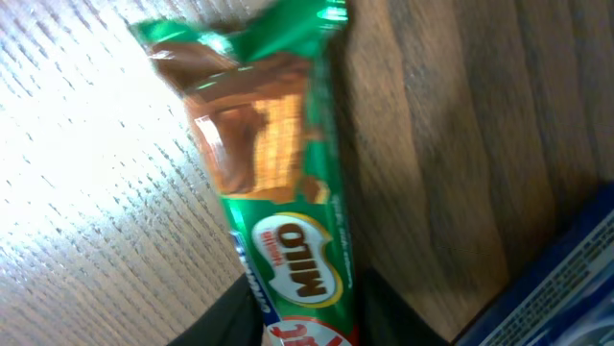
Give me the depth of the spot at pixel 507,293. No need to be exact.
Its depth is about 10 cm.
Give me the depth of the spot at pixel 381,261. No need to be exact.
Its depth is about 9 cm.
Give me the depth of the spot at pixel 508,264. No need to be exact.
Its depth is about 10 cm.
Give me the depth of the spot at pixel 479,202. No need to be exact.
Its depth is about 9 cm.
